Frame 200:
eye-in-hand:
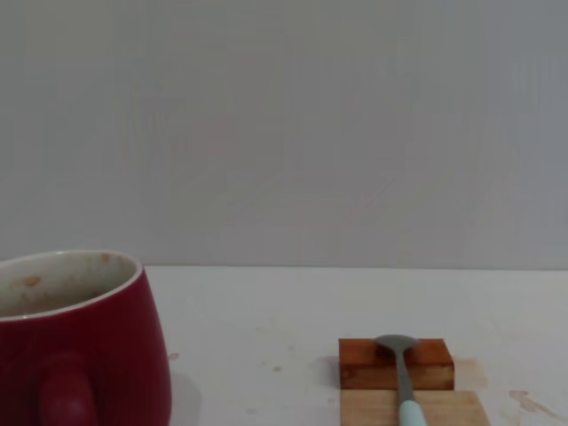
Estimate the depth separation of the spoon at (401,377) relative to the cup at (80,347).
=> Around 8.7 cm
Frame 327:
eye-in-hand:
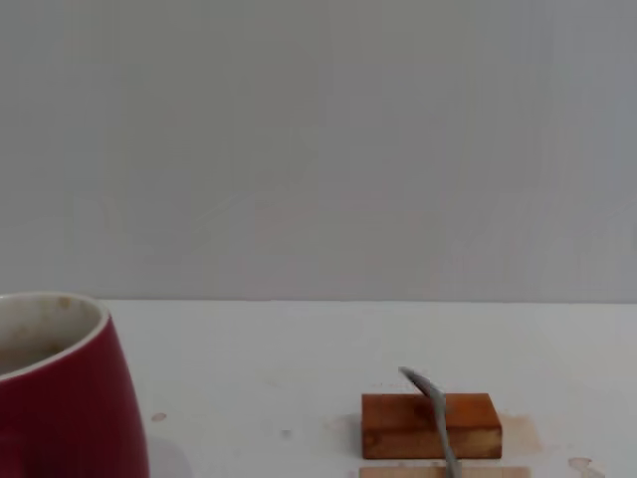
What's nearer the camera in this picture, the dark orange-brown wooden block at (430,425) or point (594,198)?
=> The dark orange-brown wooden block at (430,425)
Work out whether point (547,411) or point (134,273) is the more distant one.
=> Point (134,273)
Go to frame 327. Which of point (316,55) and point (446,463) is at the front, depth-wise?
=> Point (446,463)
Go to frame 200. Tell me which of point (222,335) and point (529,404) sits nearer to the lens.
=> Point (529,404)
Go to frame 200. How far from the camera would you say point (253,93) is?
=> Around 43.6 cm
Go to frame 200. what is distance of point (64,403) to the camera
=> Around 17.9 cm
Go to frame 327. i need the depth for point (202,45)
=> Around 39.7 cm
